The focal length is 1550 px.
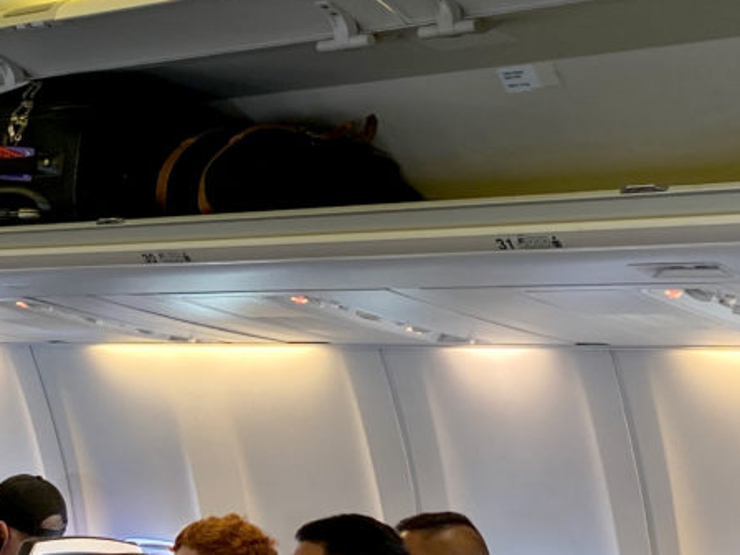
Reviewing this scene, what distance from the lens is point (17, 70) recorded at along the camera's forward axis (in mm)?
5833

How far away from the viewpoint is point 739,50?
4.67 m

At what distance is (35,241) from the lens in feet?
19.6

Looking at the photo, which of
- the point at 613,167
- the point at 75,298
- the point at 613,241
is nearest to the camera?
the point at 613,241

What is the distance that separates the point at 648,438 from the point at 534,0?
3493mm

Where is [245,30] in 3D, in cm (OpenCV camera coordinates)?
(-40, -80, 500)

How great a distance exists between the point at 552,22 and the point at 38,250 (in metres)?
2.29

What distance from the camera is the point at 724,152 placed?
4.99 meters

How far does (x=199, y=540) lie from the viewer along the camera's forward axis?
651 centimetres

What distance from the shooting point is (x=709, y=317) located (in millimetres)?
5763

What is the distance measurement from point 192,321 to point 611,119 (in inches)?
124

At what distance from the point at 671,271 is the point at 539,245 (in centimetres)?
43

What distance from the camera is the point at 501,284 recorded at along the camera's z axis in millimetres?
5412

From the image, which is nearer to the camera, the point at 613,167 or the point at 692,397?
the point at 613,167

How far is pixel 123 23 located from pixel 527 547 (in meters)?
3.96

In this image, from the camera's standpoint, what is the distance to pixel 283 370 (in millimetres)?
9160

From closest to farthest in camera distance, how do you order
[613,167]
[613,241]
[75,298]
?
[613,241] < [613,167] < [75,298]

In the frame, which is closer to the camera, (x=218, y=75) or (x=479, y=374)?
(x=218, y=75)

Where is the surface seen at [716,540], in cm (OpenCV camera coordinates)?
(160, 121, 717)

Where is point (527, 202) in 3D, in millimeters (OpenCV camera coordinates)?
(469, -224, 4601)

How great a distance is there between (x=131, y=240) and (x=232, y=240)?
1.40ft

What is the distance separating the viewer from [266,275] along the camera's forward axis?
18.9ft

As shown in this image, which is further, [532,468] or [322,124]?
[532,468]
